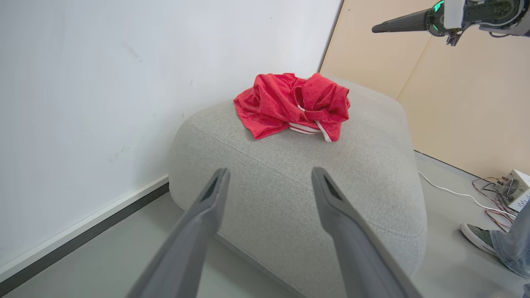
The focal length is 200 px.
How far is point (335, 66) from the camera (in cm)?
140.2
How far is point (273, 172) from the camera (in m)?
0.370
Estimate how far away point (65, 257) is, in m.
0.448
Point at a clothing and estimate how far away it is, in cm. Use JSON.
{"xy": [285, 103], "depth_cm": 40.2}
